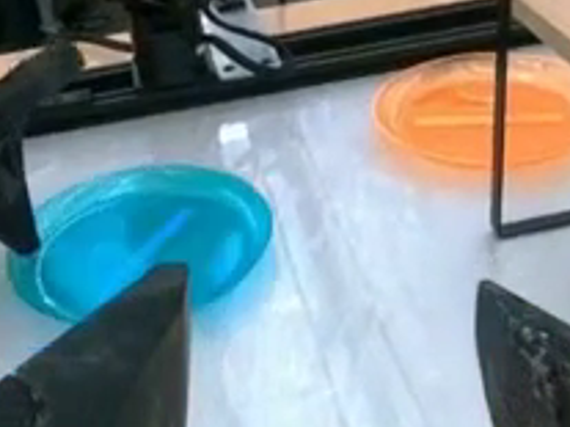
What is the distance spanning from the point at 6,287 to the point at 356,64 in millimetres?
318

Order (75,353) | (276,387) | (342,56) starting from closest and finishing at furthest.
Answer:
(75,353)
(276,387)
(342,56)

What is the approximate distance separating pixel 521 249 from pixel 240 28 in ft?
1.075

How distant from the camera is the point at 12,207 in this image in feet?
1.624

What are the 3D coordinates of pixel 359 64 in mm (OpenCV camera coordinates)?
(56, -115, 684)

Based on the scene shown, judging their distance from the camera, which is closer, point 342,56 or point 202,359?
point 202,359

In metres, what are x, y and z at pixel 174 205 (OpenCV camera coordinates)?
(-0.069, -0.006, 0.552)

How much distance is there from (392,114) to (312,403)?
265mm

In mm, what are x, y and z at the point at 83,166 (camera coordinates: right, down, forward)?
(-141, -33, 613)

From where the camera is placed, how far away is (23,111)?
465 mm

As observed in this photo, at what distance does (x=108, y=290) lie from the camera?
0.498 m

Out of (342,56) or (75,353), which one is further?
(342,56)

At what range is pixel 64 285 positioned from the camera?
1.656 feet

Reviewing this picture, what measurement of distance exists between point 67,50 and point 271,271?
0.165m

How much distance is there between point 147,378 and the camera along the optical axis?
8.0 centimetres

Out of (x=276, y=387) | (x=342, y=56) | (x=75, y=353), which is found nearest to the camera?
(x=75, y=353)

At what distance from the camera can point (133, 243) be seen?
53.1 cm

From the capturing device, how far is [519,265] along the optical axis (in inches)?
19.12

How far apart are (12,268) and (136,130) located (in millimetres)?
168

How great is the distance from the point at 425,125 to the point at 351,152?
5.7cm

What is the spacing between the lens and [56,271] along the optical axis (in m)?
0.514

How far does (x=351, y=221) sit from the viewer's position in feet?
1.745
